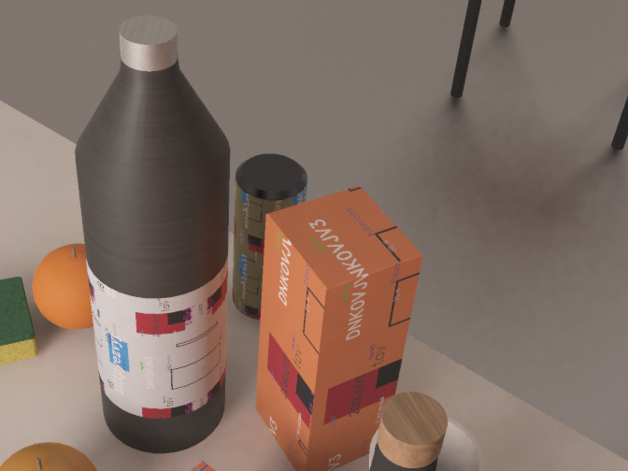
As far as I can tell, the bottle at [156, 246] is 56.1 centimetres from the camera.
Looking through the camera, the point at [225, 308] is about 64.8 centimetres away.
The box at [332, 325] appears at a camera distance of 57.9 centimetres.
The z-distance from the camera to the point at [408, 362] is 77.1 centimetres.
The point at [401, 164] sits 203.6 centimetres from the camera.
The range from the camera to the point at [615, 325] is 173.1 centimetres.
Along the camera's viewing axis, the point at [154, 153] is 53.1 centimetres out.
The depth of the point at [109, 434] is 70.1 centimetres.
